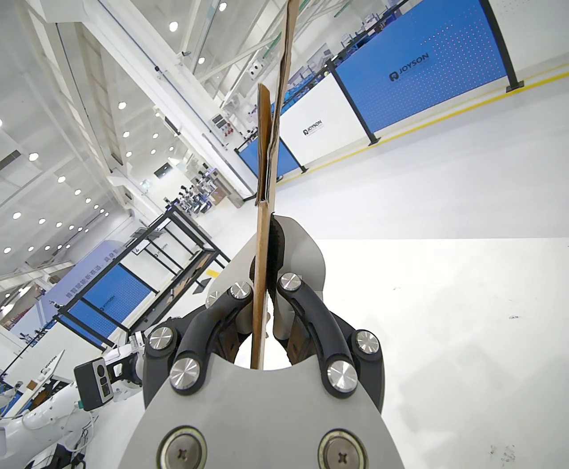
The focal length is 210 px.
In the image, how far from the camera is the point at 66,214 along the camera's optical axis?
16.964ft

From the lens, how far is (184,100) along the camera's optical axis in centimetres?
340.6

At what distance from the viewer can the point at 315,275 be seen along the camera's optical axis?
0.340ft

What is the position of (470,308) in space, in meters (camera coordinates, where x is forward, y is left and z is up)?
(0.299, -0.315, -0.113)

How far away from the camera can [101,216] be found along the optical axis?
5530mm

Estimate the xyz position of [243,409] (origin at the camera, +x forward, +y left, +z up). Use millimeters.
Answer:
(54, 6, -45)

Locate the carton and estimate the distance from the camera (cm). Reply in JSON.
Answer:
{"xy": [265, 213], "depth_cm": 9.1}

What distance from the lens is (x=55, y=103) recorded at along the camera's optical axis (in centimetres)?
356.6

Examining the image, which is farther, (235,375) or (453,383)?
(453,383)

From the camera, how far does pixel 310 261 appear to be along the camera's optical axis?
106 mm

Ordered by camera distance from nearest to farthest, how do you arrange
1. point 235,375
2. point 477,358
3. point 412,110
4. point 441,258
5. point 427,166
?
point 235,375 → point 477,358 → point 441,258 → point 427,166 → point 412,110

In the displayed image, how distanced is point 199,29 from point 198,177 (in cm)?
293.7

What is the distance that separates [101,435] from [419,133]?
4227 mm

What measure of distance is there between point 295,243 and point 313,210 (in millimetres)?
2530

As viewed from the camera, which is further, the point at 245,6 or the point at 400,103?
the point at 245,6

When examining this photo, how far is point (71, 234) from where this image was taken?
5.27 m

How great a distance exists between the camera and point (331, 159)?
3404 millimetres

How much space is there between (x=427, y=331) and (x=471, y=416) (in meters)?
0.12
